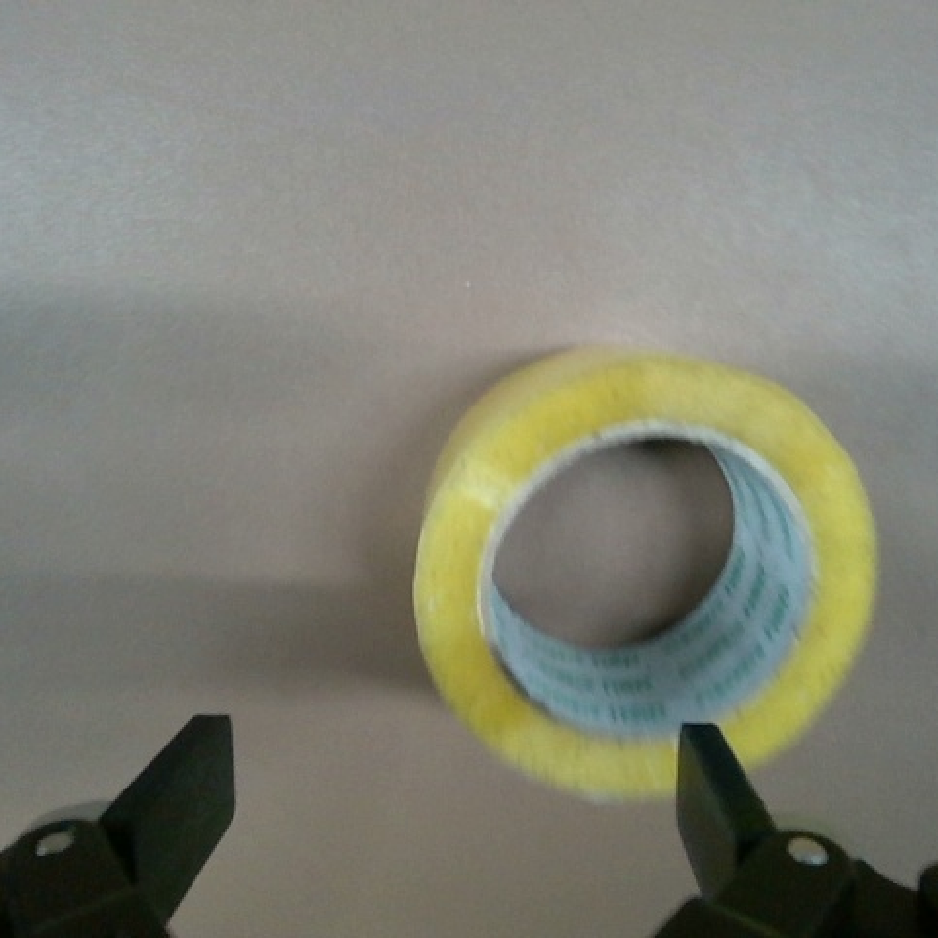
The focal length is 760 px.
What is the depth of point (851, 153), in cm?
18.2
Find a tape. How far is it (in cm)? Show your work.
Position in the image: (761, 655)
Endpoints: (420, 533), (867, 623)
Size in the image = √((867 − 420)² + (623 − 533)²) = 456 px
Real size ≈ 10.7 cm
Distance = focal length × real size / size in the image = 760 × 10.7 / 456 = 17.8 cm
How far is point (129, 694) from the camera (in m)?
0.198
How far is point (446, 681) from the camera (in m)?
0.170
